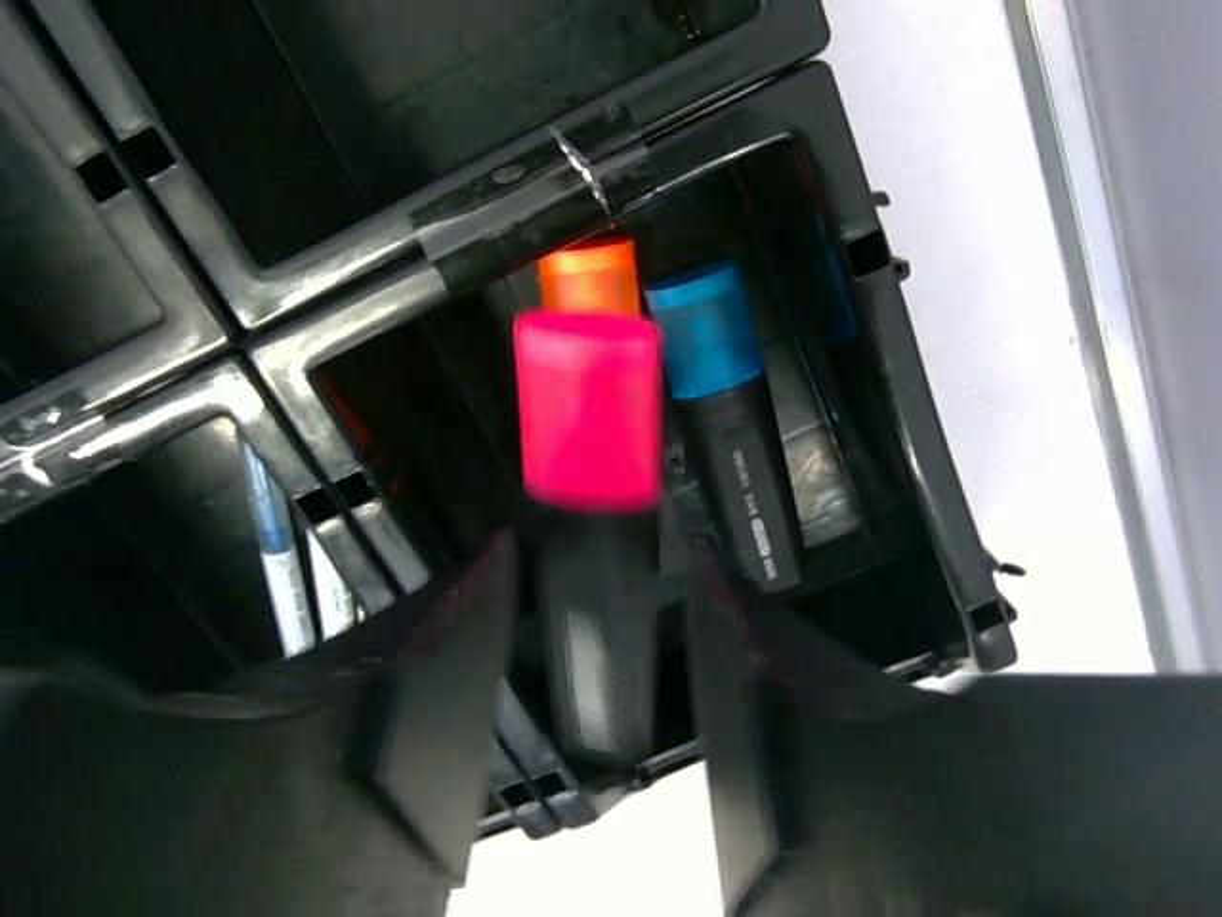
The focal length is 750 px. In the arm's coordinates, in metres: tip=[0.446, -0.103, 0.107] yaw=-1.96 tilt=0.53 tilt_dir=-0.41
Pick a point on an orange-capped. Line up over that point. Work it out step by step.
Orange-capped: pixel (589, 277)
Spot straight below the gripper: (600, 513)
Offset right in the image ≈ -0.004 m
Offset up in the image ≈ 0.046 m
Image right, in the arm's axes = (cos(yaw), sin(yaw)) = (cos(-1.96), sin(-1.96)) = (-0.379, -0.925)
Image up, in the arm's axes = (-sin(yaw), cos(yaw)) = (0.925, -0.379)
Move = offset right × image right + offset up × image up = -0.004 × (-0.379, -0.925) + 0.046 × (0.925, -0.379) = (0.044, -0.014) m
New position = tip + move = (0.446, -0.103) + (0.044, -0.014) = (0.490, -0.117) m
Distance to move = √(0.044² + (-0.014)²) = 0.046 m
Lined up before the move (within 0.02 m)? 0.046 ≥ 0.02, so no
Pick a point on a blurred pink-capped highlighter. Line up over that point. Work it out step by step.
Blurred pink-capped highlighter: pixel (589, 409)
Spot straight below the gripper: (600, 513)
Offset right in the image ≈ -0.002 m
Offset up in the image ≈ 0.024 m
Image right, in the arm's axes = (cos(yaw), sin(yaw)) = (cos(-1.96), sin(-1.96)) = (-0.379, -0.925)
Image up, in the arm's axes = (-sin(yaw), cos(yaw)) = (0.925, -0.379)
Move = offset right × image right + offset up × image up = -0.002 × (-0.379, -0.925) + 0.024 × (0.925, -0.379) = (0.023, -0.007) m
New position = tip + move = (0.446, -0.103) + (0.023, -0.007) = (0.469, -0.110) m
Distance to move = √(0.023² + (-0.007)²) = 0.024 m
Lined up before the move (within 0.02 m)? 0.024 ≥ 0.02, so no
